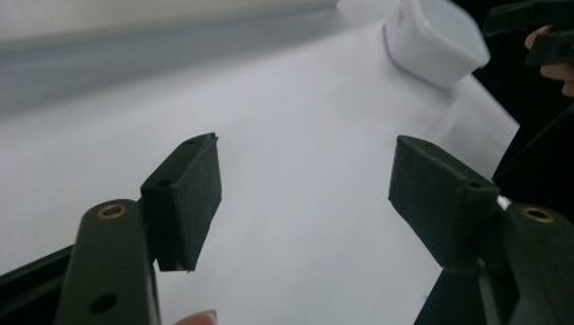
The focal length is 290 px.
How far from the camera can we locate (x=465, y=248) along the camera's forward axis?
0.080 meters

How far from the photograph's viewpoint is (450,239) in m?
0.081

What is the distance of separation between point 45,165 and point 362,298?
223mm

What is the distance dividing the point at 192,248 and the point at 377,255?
7.68 inches

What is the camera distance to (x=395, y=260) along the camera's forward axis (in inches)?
9.76

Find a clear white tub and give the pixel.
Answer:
(433, 37)

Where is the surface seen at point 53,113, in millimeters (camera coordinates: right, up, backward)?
(-144, 31, -179)

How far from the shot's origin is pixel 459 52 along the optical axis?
14.14 inches

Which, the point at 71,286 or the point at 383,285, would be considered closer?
the point at 71,286

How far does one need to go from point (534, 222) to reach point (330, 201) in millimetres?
182

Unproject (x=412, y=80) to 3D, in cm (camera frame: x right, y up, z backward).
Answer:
(17.2, 11.3, -40.2)

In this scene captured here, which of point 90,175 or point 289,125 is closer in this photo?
point 90,175

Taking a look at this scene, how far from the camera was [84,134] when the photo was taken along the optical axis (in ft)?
0.596

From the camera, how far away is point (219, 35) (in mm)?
273

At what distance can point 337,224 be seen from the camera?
0.783ft

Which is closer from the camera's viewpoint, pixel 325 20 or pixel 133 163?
pixel 133 163

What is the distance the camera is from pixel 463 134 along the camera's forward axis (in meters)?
0.397

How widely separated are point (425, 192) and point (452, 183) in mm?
12
